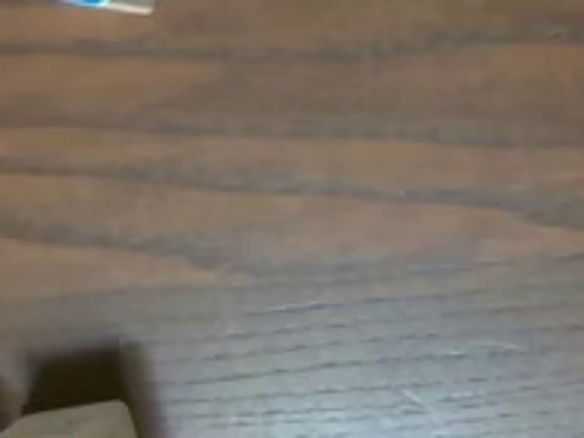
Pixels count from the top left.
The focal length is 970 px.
Input: how far apart the point at column 376, row 210 and the point at column 564, row 81
(Unit: cm)
Output: Close to 5.6 centimetres.
Input: Using depth, how far is the point at column 522, row 317 from the point at column 481, row 233 in cm?
Output: It comes to 2.4 centimetres.
Input: What's the z-distance of the point at column 150, row 385 from the camera in cm?
Output: It's 26.4 centimetres away.
Input: Estimate the camera's range to the point at column 376, row 210. (Unit: cm)
Output: Its depth is about 24.5 centimetres.
